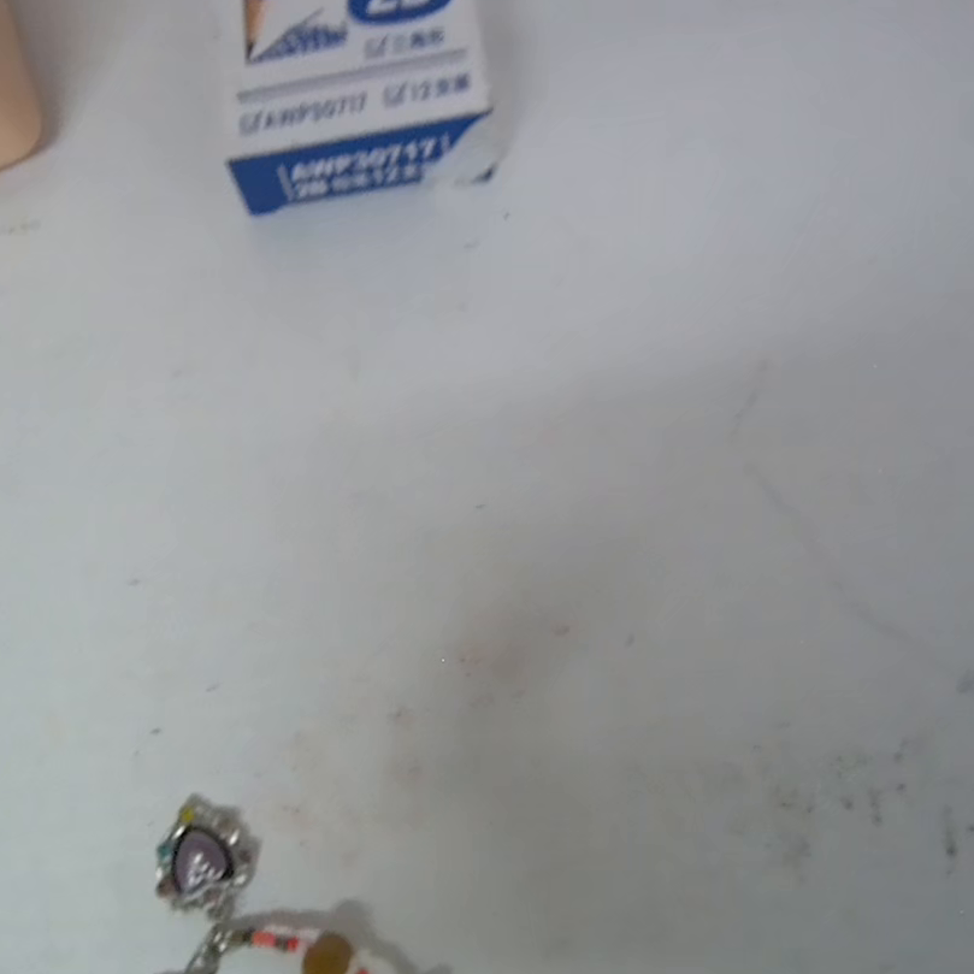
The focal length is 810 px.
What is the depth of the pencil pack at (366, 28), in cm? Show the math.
Physical span ≈ 4.5 cm
Edges: (219, 43), (477, 17)
Apparent span = √((477 − 219)² + (43 − 17)²) = 259 px
Distance from the camera = focal length × physical span ÷ apparent span = 810 × 4.5 ÷ 259 = 14.1 cm
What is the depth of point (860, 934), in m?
0.125
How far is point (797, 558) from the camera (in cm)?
13.2
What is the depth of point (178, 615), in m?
0.142
